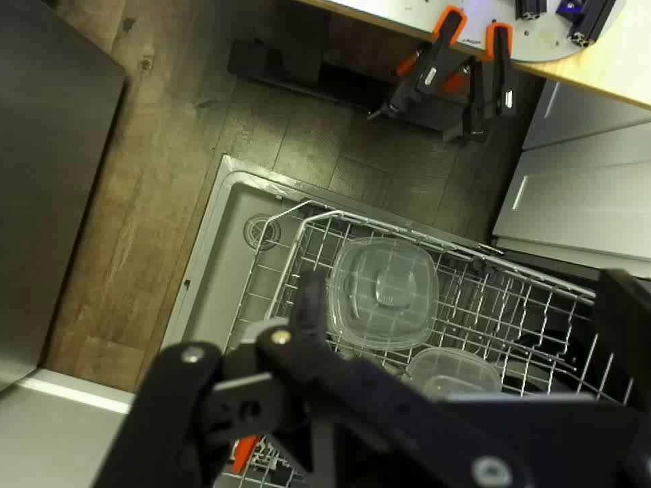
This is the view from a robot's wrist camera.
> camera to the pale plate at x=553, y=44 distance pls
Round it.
56 cm
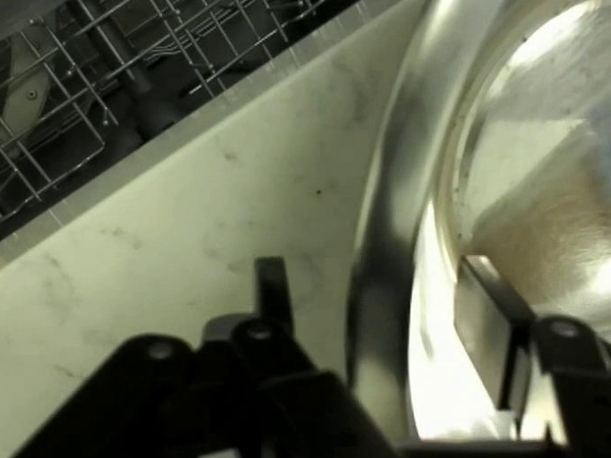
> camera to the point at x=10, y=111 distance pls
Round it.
55 cm
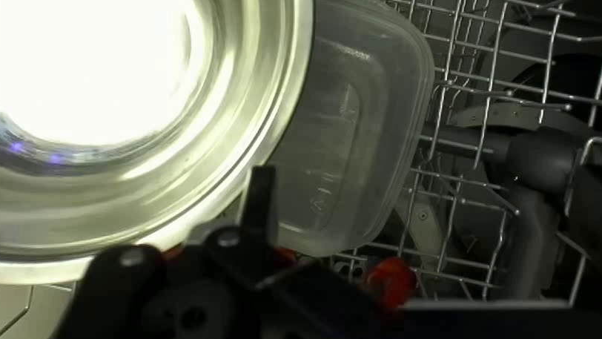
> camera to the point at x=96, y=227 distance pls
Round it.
32 cm
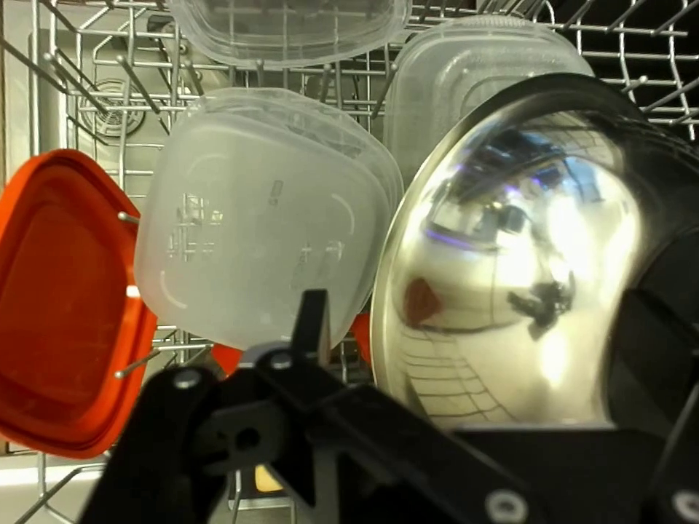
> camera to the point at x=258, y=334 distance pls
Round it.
34 cm
